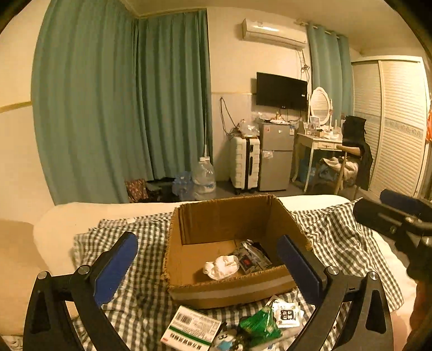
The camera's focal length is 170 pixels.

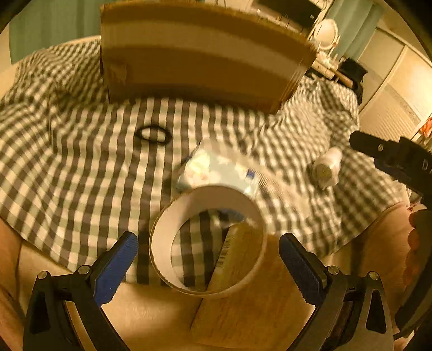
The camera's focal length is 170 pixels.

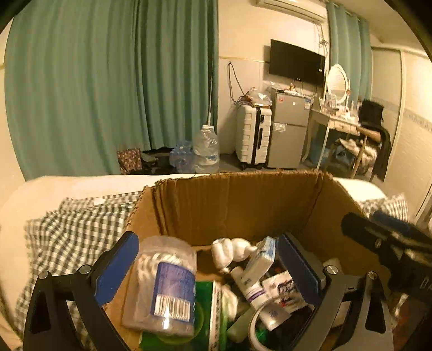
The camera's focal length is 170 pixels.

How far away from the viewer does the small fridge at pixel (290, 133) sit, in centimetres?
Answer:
about 156 cm
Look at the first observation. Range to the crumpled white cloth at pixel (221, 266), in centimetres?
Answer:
about 37 cm
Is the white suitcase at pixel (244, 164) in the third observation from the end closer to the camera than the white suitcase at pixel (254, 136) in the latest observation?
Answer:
no
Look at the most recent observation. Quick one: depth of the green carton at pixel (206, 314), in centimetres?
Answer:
about 12 cm
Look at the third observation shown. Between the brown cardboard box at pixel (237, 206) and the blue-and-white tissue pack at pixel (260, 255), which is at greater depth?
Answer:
the brown cardboard box
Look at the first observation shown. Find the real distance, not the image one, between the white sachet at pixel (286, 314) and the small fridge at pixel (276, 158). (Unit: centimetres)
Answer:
about 173 cm
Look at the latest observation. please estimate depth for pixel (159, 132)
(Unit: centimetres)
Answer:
about 198 cm
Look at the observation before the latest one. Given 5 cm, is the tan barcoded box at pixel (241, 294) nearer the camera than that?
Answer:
no
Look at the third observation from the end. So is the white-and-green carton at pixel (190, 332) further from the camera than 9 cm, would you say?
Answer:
yes
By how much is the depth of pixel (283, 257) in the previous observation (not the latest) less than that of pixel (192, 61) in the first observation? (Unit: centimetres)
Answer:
168 cm
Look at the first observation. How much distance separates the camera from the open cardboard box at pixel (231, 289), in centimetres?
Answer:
about 23 cm
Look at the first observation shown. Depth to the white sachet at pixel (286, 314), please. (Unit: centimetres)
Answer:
about 25 cm
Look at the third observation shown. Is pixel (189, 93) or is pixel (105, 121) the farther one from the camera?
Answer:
pixel (189, 93)
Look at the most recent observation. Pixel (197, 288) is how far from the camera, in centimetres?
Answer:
about 14 cm
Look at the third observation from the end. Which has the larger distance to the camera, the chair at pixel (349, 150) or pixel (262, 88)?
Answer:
pixel (262, 88)
